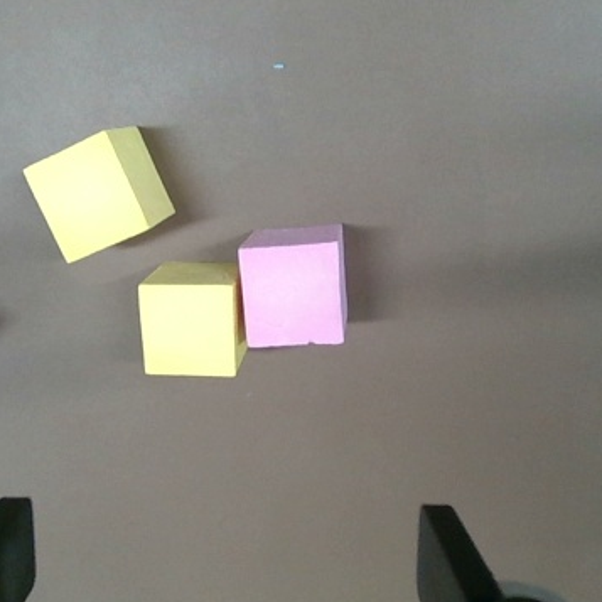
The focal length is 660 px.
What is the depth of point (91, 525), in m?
0.534
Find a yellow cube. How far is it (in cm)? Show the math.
Pixel: (191, 317)
Edges: (140, 319), (240, 319)
Apparent span = 240 − 140 = 100 px
Actual span ≈ 6.3 cm
Depth = focal length × actual span / apparent span = 660 × 6.3 / 100 = 41.6 cm
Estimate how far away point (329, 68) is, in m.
0.413
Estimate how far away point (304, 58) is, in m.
0.413
